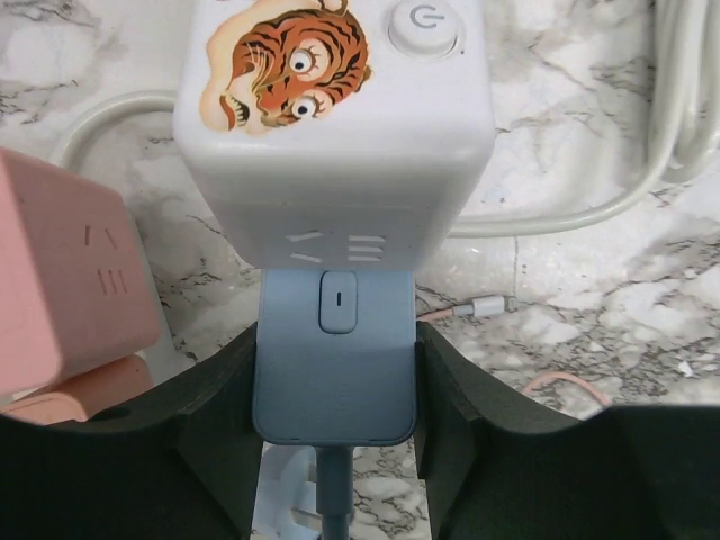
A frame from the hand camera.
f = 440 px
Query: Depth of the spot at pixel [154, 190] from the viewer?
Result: approx. 191 millimeters
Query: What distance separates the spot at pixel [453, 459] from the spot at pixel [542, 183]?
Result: approx. 166 millimeters
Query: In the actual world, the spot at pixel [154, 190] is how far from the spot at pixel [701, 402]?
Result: approx. 279 millimeters
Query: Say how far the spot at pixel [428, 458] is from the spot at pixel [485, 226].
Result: approx. 125 millimeters
